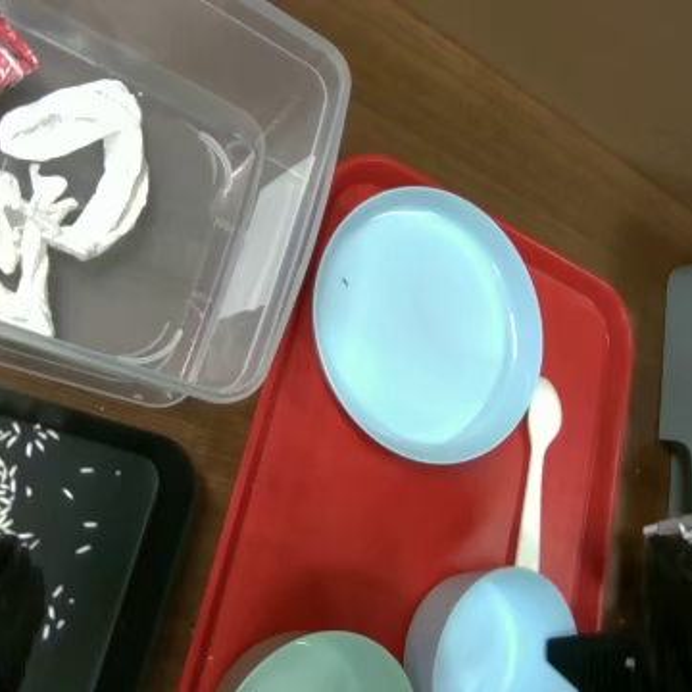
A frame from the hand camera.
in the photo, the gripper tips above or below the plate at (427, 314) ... below
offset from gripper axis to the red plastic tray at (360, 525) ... right by 0.6 in and down by 7.7 in
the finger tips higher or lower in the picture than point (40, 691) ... higher
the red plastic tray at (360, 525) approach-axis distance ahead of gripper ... 8.9 in
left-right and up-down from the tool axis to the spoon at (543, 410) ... right by 6.0 in and down by 6.8 in
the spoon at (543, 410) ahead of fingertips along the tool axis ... 12.8 in
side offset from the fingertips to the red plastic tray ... right by 0.6 in
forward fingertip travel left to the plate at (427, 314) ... 12.8 in
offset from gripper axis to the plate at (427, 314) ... right by 2.4 in and down by 3.8 in
